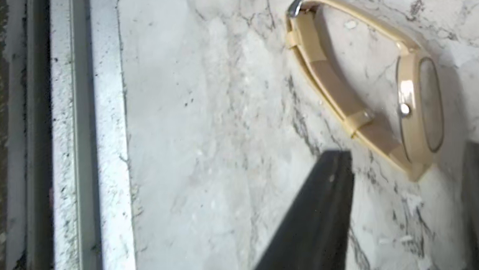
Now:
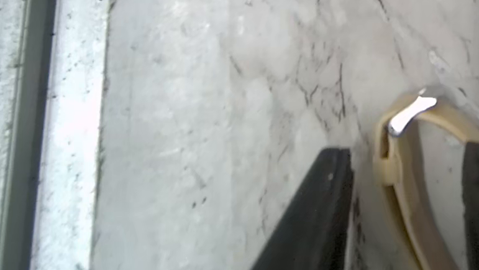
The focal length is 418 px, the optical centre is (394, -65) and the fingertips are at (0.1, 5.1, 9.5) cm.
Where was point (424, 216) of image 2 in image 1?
[329, 68]
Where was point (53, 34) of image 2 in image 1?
[91, 39]
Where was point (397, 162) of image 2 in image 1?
[297, 32]
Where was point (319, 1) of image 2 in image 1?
out of view
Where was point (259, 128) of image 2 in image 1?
[220, 48]
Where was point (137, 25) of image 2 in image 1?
[135, 7]
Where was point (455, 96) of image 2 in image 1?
out of view
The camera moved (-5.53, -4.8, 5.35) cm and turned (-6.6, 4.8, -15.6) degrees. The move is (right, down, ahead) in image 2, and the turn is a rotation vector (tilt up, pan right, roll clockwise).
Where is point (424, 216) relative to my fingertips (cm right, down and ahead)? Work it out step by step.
Same point in image 1: (329, 68)
Lens distortion: small
Without the rotation = (329, 68) rotated by (6.6, -4.8, 15.6) degrees = (268, -7)
Parallax in y = -7 - 216 = -223 px
Pixels from centre = -7 - (-65) = 58 px
Depth = (focal length · move down - pixels from centre · move ahead) / parallax = (418 · (-4.8) - 58 · 5.35) / (-223) = (-2006.4 - 310.3) / (-223) = -2316.7 / (-223) = 10.4 cm
Right of the camera ≈ 0.7 cm
Down from the camera ≈ 6.5 cm
From the fingertips = (right, down, depth) - fingertips = (0.7, 6.5, 10.4) - (0.1, 5.1, 9.5) = (0.6, 1.4, 0.9) cm
Is that point where the fingertips would close? maybe
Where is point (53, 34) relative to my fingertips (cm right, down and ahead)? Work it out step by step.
Same point in image 1: (91, 39)
Lens distortion: small
Without the rotation = (91, 39) rotated by (6.6, -4.8, 15.6) degrees = (26, -99)
Parallax in y = -99 - 34 = -133 px
Pixels from centre = -99 - (-65) = -34 px
Depth = (focal length · move down - pixels from centre · move ahead) / parallax = (418 · (-4.8) - (-34) · 5.35) / (-133) = (-2006.4 - (-181.9)) / (-133) = -1824.5 / (-133) = 13.7 cm
Right of the camera ≈ -11.2 cm
Down from the camera ≈ 3.1 cm
From the fingertips = (right, down, depth) - fingertips = (-11.2, 3.1, 13.7) - (0.1, 5.1, 9.5) = (-11.3, -2.0, 4.2) cm
Is that point where the fingertips would close? no
